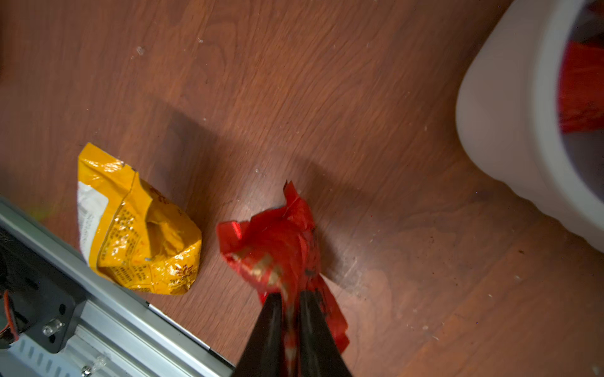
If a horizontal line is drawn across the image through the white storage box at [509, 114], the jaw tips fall below it.
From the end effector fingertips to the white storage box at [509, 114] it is 11 centimeters.
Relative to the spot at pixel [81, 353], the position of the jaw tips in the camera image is higher.
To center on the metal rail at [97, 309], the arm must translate left.
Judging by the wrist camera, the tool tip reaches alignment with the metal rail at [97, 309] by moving down.
